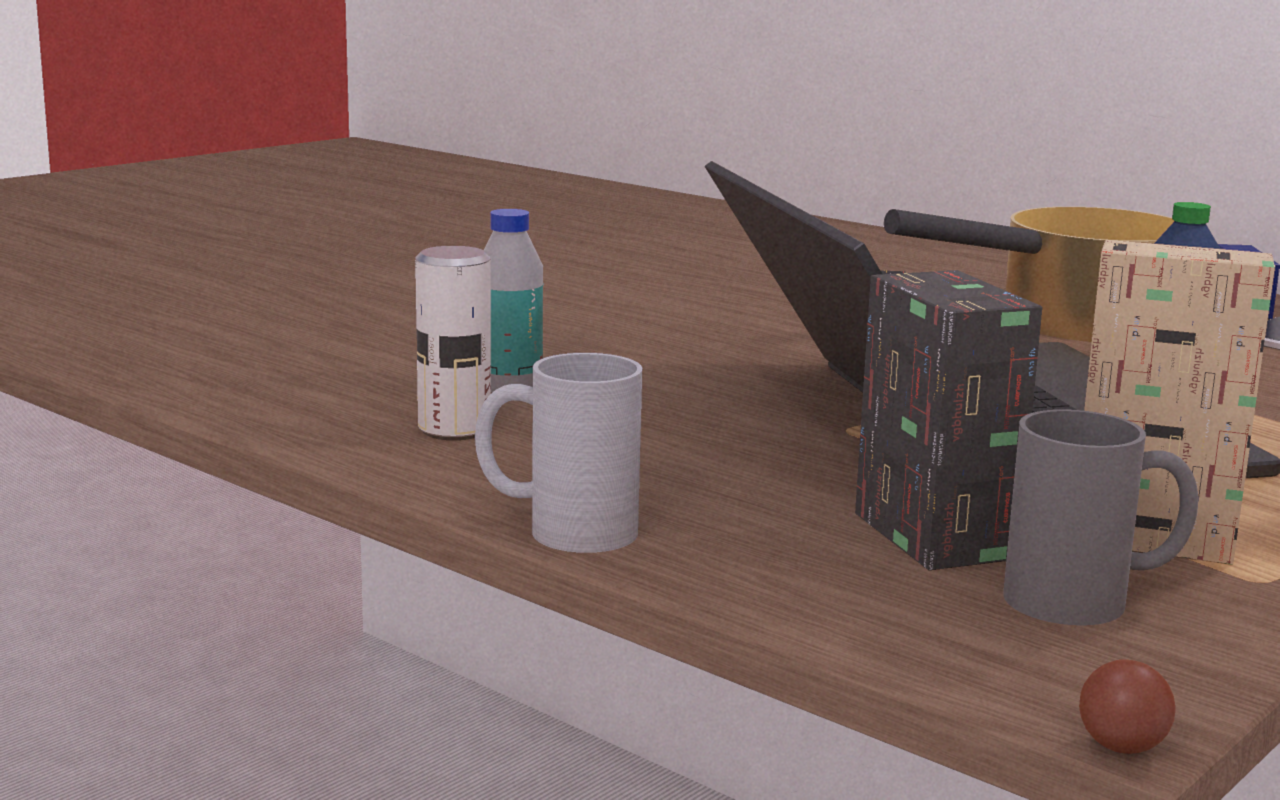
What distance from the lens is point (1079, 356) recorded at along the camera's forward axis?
141.4cm

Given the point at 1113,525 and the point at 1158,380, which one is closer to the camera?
the point at 1113,525

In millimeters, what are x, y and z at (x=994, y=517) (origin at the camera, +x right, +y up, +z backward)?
(212, -70, -992)

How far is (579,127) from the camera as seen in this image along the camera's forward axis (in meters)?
2.305

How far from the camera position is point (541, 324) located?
131.6cm

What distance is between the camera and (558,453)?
98.8 centimetres

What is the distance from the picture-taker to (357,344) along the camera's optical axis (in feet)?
4.732

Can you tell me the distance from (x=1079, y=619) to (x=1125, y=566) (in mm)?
40

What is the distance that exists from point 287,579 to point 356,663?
0.389 m

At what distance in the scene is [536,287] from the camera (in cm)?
129.9

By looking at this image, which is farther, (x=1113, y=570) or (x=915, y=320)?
(x=915, y=320)

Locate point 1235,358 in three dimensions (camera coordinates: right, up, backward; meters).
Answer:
(0.350, 0.024, -0.973)

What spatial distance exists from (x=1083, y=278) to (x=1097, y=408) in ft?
1.697

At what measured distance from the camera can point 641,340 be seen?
147.8cm

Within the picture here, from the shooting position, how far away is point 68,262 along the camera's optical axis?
172.1cm

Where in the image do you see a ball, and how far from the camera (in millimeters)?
(1127,706), 760 millimeters

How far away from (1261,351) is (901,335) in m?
0.208

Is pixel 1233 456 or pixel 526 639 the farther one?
pixel 526 639
